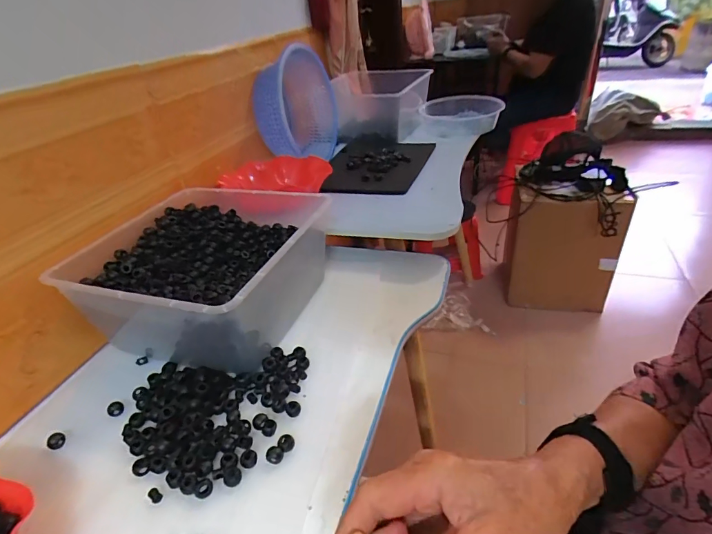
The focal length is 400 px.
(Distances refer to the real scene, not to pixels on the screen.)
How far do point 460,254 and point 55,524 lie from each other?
1.533m

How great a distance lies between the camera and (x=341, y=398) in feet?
1.643

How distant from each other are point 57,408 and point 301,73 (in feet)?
2.841

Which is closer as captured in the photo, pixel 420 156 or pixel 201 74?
pixel 201 74

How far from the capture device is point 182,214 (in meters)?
0.700

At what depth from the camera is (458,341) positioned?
145.7cm

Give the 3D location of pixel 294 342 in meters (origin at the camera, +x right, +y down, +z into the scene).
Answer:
(-0.086, 0.106, 0.566)

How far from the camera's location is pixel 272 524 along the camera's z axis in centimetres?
37.9

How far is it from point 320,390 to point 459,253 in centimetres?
130.8

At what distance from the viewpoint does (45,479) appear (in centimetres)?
43.1

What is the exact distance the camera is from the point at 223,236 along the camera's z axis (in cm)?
70.0

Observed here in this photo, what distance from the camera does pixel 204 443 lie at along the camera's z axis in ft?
1.436

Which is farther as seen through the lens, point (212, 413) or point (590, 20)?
point (590, 20)

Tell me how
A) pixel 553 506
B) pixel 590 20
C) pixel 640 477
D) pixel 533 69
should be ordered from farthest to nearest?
1. pixel 590 20
2. pixel 533 69
3. pixel 640 477
4. pixel 553 506

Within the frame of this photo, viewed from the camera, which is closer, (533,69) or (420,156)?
(420,156)

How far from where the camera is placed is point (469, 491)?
0.698 feet

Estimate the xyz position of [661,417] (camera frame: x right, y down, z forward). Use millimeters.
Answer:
(232, 114, 308)

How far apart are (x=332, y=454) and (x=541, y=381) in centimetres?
135.7

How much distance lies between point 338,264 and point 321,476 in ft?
1.257

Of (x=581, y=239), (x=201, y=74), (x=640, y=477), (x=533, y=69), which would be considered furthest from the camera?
(x=533, y=69)

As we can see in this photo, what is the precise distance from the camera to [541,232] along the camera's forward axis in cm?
130.6

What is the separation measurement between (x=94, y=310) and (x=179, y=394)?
16.5cm

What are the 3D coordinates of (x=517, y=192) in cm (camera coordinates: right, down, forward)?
(53.9, -24.8, 135.4)
